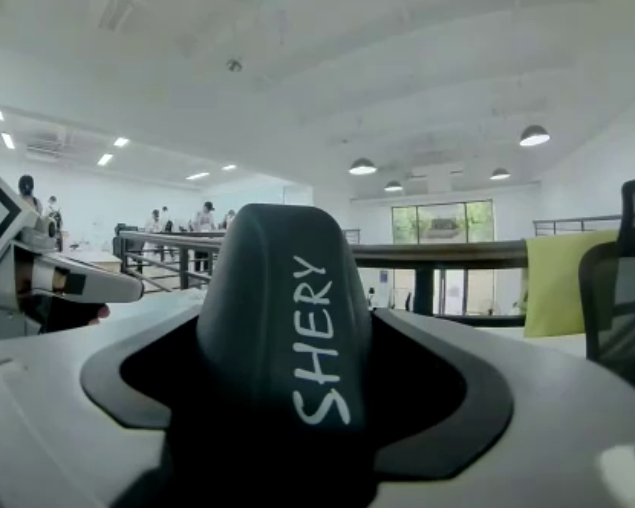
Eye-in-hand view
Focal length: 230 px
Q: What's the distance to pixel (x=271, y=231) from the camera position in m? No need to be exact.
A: 0.1 meters
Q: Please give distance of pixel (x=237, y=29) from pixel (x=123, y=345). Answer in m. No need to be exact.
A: 3.3 meters
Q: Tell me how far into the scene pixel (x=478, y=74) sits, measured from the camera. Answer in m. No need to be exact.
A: 2.6 meters
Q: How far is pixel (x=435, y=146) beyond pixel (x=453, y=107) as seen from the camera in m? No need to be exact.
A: 1.3 meters
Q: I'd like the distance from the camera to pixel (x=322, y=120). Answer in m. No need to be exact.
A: 4.1 meters
